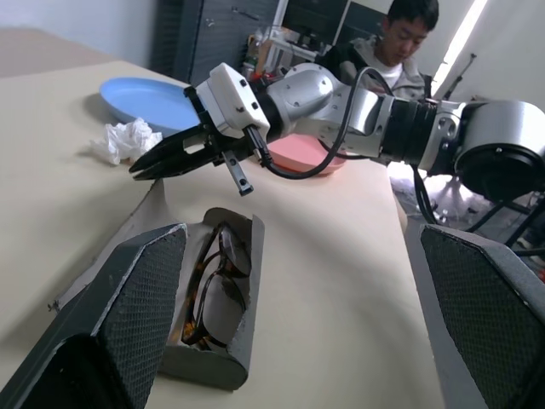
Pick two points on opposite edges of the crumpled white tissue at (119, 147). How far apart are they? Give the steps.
Real size ≈ 6.5 cm
Opposite edges: (107, 162), (142, 120)
Size in the image = √((142 − 107)² + (162 − 120)²) = 55 px
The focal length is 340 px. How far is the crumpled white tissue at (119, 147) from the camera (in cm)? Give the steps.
Distance = focal length × real size / size in the image = 340 × 6.5 / 55 = 40.2 cm
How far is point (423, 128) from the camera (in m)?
0.31
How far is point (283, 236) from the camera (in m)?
0.36
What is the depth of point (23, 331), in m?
0.19
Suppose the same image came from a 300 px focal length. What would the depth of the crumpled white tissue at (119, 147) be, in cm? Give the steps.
Distance = focal length × real size / size in the image = 300 × 6.5 / 55 = 35.5 cm
